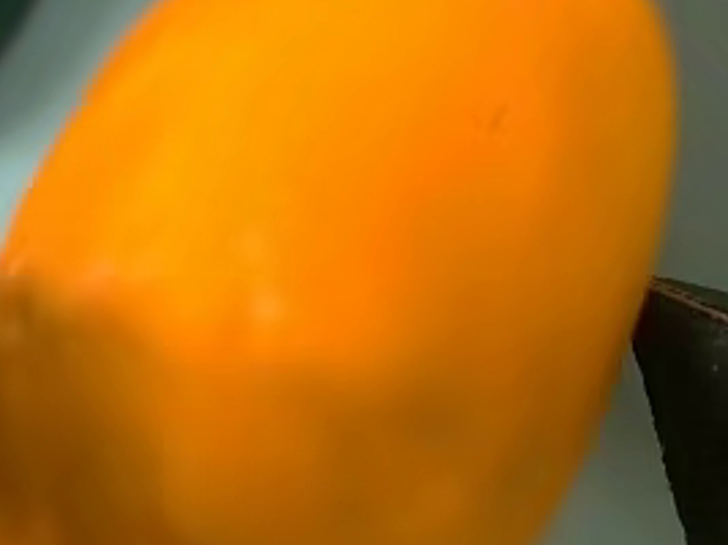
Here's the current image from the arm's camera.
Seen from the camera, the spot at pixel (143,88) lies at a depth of 0.086 m.
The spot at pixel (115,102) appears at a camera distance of 0.087 m.
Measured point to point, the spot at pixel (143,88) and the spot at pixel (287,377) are 0.026 m apart.
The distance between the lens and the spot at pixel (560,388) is 0.088 m.
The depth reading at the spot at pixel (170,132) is 0.082 m.
